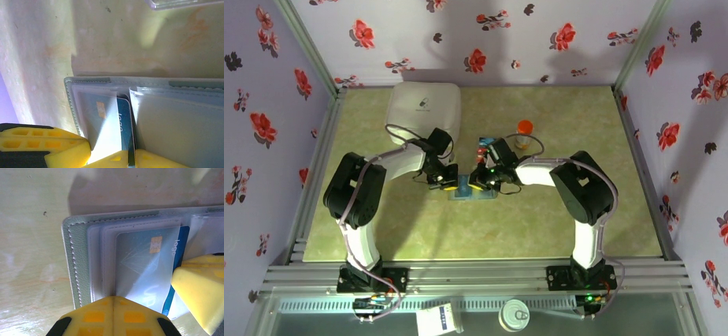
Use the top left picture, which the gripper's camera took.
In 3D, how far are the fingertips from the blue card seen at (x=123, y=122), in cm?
approximately 2.2 cm
